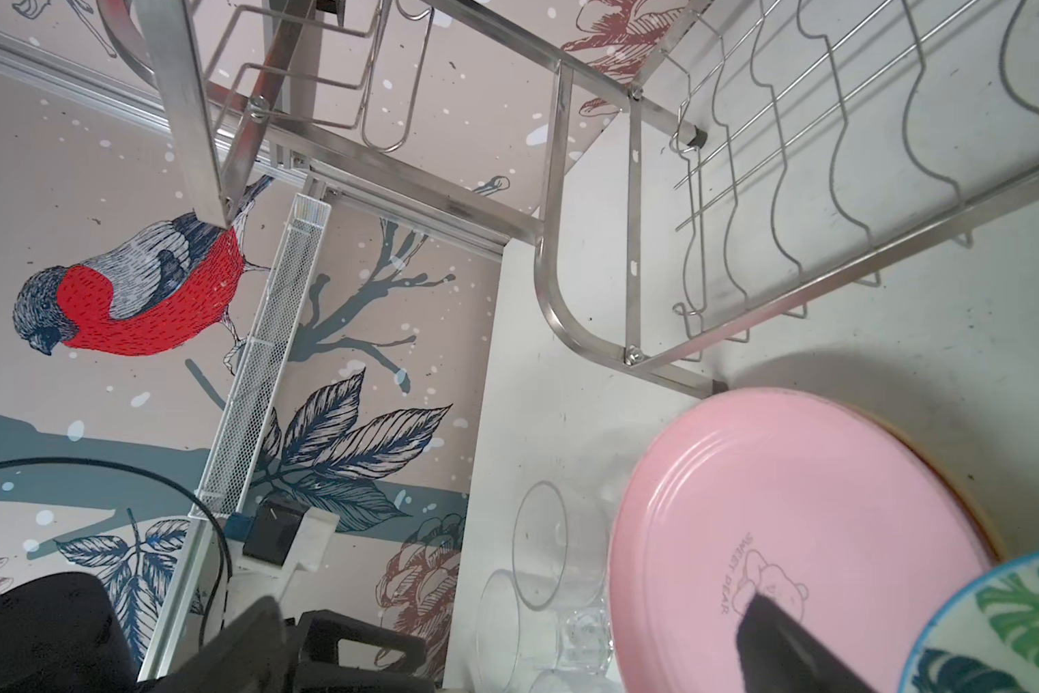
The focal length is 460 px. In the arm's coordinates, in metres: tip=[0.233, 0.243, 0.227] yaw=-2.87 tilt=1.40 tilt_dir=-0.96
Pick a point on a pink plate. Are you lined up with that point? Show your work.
Pink plate: pixel (777, 497)
Where the gripper would land if it went straight down: (1027, 687)
Offset right in the picture ≈ -0.049 m
Offset up in the picture ≈ 0.085 m
Picture right, in the arm's axes = (cos(yaw), sin(yaw)) = (cos(-2.87), sin(-2.87)) = (-0.963, -0.268)
Picture up, in the arm's axes = (-sin(yaw), cos(yaw)) = (0.268, -0.963)
Move = offset right * picture right + offset up * picture up = -0.049 * (-0.963, -0.268) + 0.085 * (0.268, -0.963) = (0.070, -0.069) m
Goal = tip + move = (0.233, 0.243) + (0.070, -0.069) = (0.303, 0.174) m
Distance to move = sqrt(0.070^2 + (-0.069)^2) = 0.098 m
Lined up (within 0.02 m)? 0.098 >= 0.02, so no
